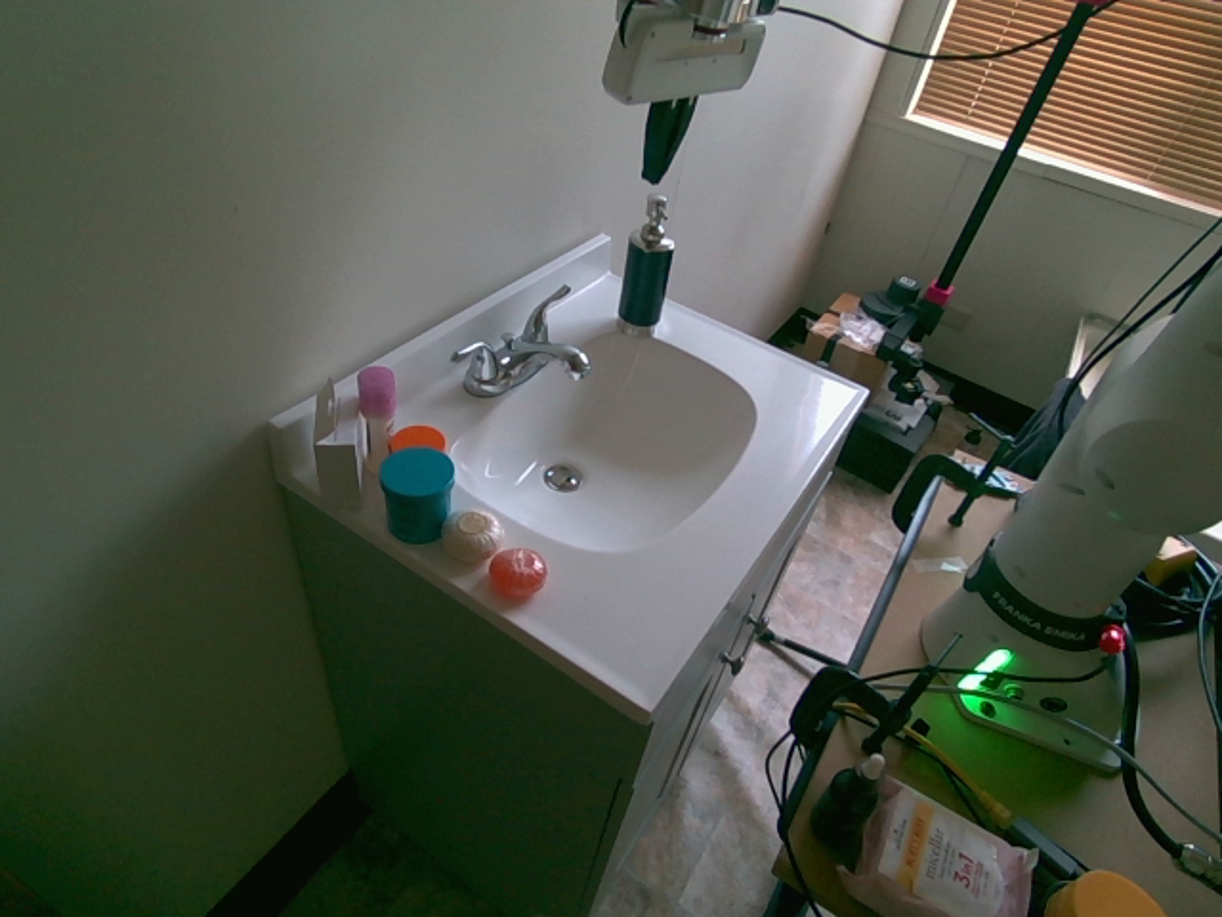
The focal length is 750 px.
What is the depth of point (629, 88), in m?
0.72
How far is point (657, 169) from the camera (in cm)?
84.0
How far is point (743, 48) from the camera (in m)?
0.80
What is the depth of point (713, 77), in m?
0.79
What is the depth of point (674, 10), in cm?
71.0
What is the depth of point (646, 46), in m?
0.70
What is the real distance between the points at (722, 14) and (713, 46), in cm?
5.8
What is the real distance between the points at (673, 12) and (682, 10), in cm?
1.1
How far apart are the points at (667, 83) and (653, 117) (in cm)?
5.8
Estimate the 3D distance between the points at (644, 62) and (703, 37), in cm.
7.1
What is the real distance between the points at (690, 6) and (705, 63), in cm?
7.4
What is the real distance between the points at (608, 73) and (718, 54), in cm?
13.4
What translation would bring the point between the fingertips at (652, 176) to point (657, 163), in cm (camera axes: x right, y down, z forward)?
0.5, -0.5, -2.6
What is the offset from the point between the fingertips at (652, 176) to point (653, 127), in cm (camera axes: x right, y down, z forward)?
-0.1, -3.5, -4.9
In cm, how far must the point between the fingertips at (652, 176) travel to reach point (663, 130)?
6.4
